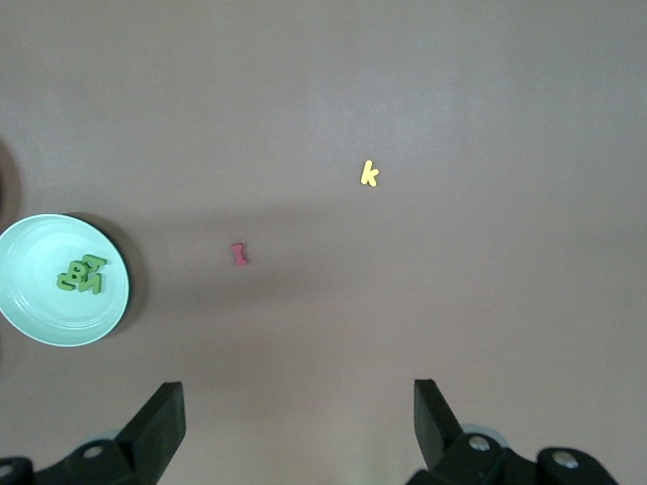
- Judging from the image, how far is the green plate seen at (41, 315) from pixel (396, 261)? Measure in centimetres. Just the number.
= 53.8
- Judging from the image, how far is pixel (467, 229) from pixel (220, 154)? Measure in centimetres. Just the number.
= 37.1
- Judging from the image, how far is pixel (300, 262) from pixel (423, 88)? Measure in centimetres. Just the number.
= 29.8
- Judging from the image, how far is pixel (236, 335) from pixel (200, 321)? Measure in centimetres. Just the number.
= 5.8
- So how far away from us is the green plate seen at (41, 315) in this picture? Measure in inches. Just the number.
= 22.9
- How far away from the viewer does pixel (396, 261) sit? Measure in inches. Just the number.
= 22.9
